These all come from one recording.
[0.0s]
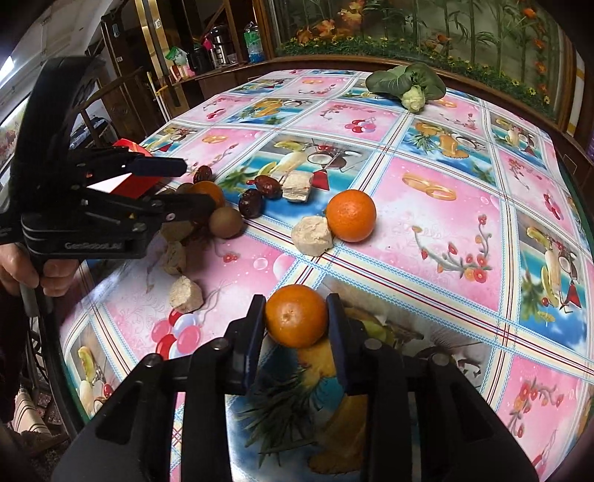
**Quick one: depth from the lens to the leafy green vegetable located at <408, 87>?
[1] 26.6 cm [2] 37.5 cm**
[1]

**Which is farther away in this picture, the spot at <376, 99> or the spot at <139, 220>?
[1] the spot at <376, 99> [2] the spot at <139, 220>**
[1]

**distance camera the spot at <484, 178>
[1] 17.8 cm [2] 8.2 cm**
[1]

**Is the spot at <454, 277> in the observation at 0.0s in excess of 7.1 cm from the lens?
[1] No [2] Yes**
[2]

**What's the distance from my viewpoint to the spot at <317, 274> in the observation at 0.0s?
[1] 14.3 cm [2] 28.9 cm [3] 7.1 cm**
[1]

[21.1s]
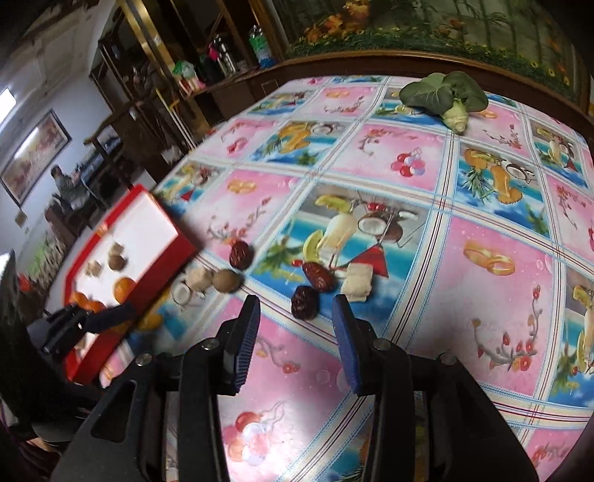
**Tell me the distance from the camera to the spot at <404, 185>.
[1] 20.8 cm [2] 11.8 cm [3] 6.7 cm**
[1]

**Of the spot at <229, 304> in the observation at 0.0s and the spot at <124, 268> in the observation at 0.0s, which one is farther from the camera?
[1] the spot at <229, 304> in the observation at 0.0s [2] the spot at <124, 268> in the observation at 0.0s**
[2]

